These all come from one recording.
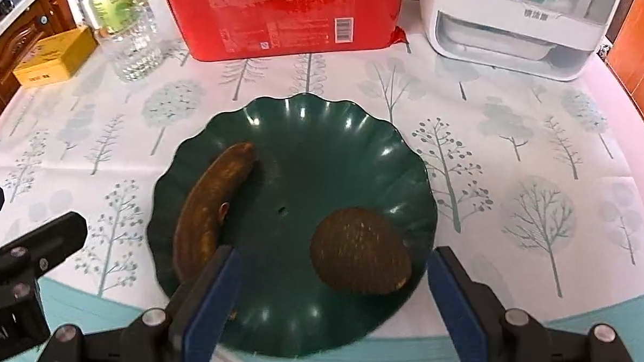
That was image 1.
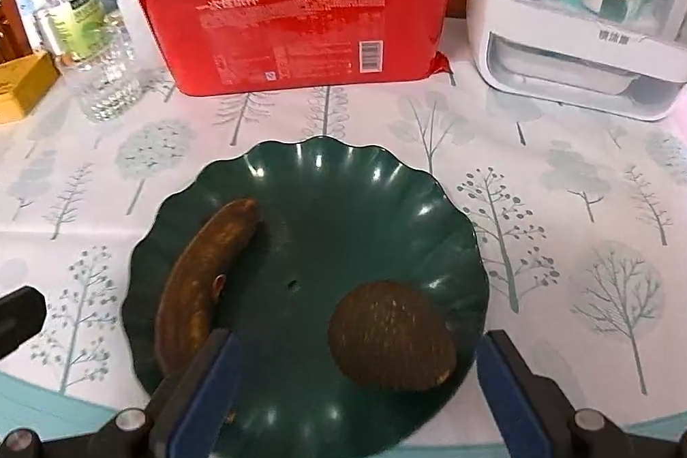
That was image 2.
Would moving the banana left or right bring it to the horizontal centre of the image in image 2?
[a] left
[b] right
b
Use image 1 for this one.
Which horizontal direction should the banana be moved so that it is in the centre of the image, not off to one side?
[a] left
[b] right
b
